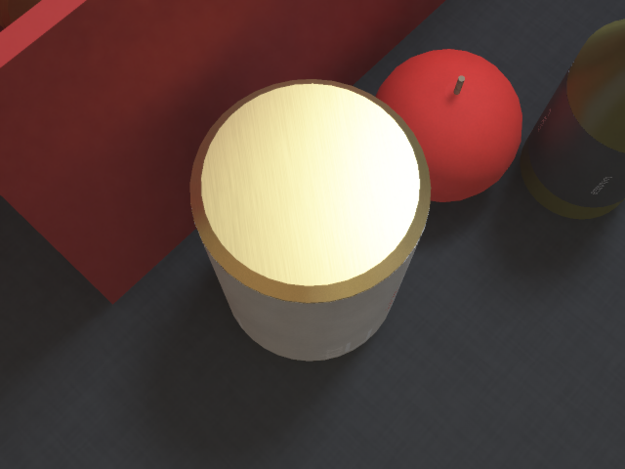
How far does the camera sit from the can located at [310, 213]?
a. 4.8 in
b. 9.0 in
b. 9.0 in
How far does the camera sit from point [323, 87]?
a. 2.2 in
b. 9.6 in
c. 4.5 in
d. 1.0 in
b. 9.6 in
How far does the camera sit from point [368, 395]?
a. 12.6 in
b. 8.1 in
a. 12.6 in
